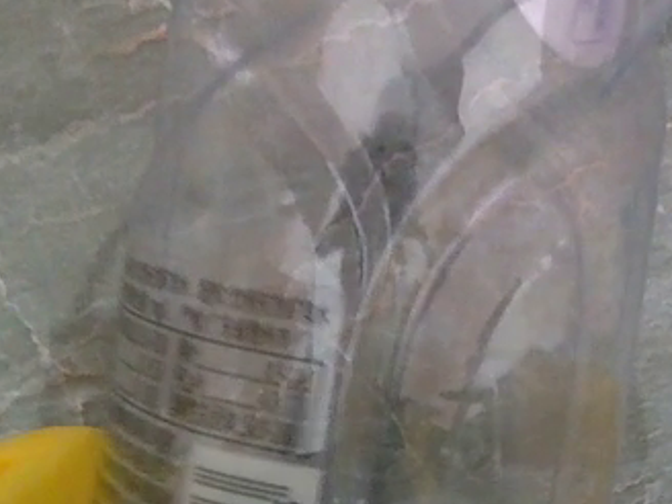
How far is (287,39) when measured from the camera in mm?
117

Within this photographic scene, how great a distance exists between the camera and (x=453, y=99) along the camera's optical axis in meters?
0.113

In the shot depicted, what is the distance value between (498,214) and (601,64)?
2.8 centimetres

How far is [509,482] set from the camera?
0.123 m

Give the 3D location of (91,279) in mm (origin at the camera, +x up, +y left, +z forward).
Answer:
(-4, 35, 120)

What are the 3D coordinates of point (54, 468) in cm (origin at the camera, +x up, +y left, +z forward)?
(-2.1, 2.7, 8.4)

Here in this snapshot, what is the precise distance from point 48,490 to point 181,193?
44mm

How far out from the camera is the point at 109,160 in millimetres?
118

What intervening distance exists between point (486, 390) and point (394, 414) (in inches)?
0.56

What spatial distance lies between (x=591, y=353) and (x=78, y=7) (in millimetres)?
92

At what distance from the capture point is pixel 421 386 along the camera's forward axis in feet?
0.400

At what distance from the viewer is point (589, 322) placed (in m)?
0.122

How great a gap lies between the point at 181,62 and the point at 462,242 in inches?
1.92

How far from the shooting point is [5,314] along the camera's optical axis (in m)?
0.120

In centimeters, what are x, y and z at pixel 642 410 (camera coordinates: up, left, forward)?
(-2.4, -4.7, 12.3)

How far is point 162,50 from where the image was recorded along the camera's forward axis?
0.384 feet

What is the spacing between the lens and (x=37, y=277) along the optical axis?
0.120 m

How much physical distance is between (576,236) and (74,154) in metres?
0.075
